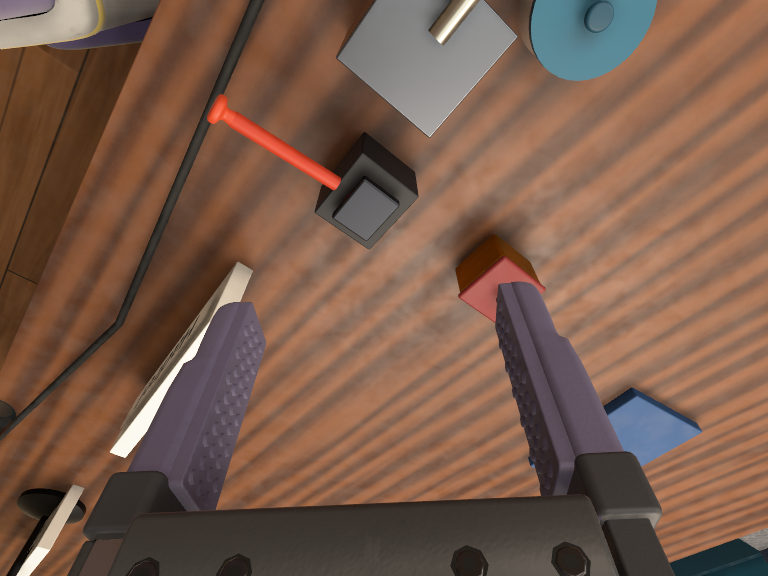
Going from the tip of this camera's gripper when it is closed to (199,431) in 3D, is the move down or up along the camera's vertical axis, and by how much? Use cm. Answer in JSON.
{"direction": "down", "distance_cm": 2.2}

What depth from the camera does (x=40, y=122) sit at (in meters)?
1.274

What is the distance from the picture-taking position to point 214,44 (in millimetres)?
465

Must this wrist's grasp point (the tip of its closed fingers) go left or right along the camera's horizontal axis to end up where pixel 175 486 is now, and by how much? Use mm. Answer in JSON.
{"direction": "left", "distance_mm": 37}

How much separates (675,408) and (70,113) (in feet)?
5.413

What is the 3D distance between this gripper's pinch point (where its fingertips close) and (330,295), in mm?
539

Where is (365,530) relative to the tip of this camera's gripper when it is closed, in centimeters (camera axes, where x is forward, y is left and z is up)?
(-6.7, 0.0, -2.7)

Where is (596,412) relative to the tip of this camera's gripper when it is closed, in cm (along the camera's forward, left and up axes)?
(-4.4, -4.3, -1.6)

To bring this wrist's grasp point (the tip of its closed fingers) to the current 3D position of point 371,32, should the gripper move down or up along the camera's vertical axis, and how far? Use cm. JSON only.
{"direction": "up", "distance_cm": 20.0}

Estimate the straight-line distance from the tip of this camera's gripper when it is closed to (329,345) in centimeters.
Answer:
60.8

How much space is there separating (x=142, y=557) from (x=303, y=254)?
0.569 m

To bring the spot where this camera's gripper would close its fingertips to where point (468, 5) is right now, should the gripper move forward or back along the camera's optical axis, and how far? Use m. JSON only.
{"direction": "forward", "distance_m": 0.181}

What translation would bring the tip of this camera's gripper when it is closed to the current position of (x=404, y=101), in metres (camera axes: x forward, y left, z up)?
(0.236, -0.019, 0.160)

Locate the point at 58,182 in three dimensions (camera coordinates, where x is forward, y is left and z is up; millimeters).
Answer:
(1383, 1008, 327)

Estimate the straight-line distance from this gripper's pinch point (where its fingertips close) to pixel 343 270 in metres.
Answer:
0.511

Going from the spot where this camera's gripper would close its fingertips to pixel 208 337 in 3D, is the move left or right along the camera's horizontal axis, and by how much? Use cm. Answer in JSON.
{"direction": "left", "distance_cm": 4.3}

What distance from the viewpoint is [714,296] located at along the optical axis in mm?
666

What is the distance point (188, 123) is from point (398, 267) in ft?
1.039

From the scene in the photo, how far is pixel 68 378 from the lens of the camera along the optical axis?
0.772m

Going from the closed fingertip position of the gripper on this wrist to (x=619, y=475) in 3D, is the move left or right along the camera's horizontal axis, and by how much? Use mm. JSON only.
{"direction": "right", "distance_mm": 42}
